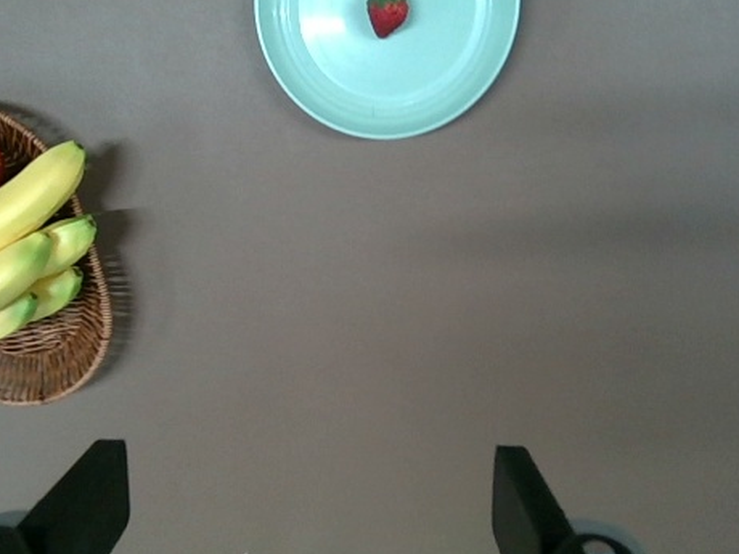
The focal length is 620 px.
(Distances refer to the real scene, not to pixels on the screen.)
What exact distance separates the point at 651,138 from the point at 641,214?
6.3 cm

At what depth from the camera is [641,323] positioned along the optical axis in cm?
55.4

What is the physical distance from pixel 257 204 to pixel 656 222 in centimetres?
33.7

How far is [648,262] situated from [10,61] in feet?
1.853

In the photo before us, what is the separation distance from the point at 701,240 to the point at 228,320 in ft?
1.363

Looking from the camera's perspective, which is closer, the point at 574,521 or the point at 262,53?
the point at 262,53

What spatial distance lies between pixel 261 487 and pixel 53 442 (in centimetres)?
21.3

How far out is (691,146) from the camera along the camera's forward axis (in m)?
0.503

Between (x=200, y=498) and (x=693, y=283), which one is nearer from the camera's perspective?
(x=693, y=283)

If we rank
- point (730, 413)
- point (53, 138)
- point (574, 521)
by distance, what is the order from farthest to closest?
1. point (574, 521)
2. point (730, 413)
3. point (53, 138)

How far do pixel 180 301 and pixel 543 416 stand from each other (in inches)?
13.81

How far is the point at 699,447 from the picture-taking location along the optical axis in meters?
0.590

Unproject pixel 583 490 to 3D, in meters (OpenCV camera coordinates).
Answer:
(0.205, 0.204, 0.610)

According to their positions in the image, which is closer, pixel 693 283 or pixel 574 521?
pixel 693 283

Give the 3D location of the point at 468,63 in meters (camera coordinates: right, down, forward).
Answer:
(0.077, -0.167, 0.481)

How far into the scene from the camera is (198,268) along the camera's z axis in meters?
0.554

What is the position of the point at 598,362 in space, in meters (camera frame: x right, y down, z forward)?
(0.205, 0.076, 0.567)

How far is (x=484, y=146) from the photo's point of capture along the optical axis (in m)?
0.510

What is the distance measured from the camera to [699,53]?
480 mm

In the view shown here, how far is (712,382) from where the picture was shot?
0.569 meters

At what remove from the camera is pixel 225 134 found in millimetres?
514

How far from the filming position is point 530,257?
1.768ft

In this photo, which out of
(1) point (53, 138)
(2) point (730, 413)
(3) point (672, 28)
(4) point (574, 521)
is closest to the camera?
(3) point (672, 28)
